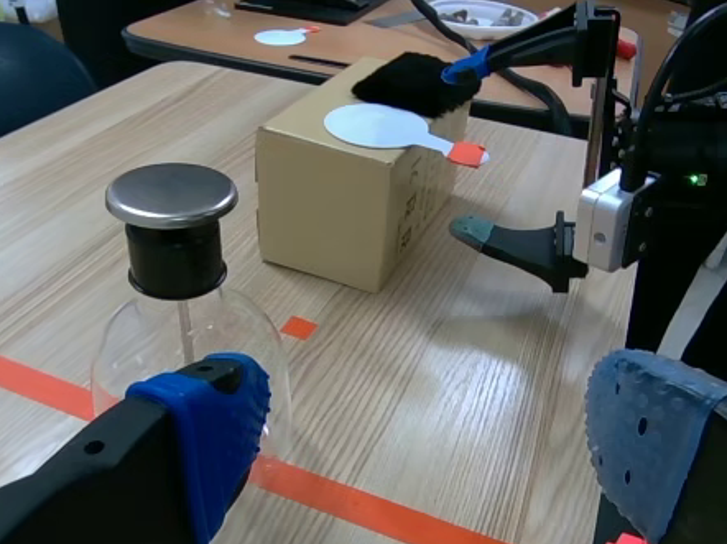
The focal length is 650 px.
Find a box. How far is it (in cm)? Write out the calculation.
Position in the image: (344, 209)
Edge pixels: (287, 109), (395, 264)
Apparent size = sqrt((395 - 287)^2 + (264 - 109)^2) = 189 px
Actual size: about 12.9 cm
Depth = focal length * actual size / apparent size = 650 * 12.9 / 189 = 44.4 cm
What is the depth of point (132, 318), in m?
0.28
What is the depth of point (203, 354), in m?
0.28
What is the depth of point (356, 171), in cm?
41.1
